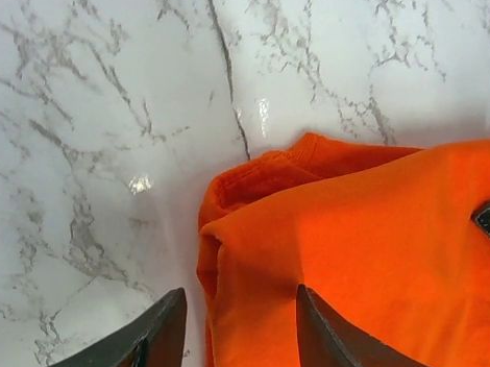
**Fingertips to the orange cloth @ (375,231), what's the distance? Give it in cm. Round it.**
6 centimetres.

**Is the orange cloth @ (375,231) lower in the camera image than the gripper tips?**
No.

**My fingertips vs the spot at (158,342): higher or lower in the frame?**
Higher.

